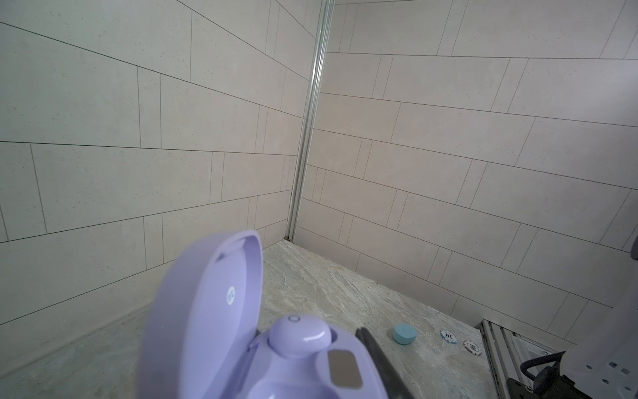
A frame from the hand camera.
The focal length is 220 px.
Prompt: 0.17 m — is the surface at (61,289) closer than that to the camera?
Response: no

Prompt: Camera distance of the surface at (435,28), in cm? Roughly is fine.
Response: 63 cm

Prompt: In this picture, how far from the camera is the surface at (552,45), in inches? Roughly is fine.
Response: 21 in

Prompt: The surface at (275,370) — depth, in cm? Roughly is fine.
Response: 7 cm

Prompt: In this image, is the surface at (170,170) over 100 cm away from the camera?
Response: no

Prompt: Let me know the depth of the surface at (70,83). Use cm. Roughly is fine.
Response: 33 cm

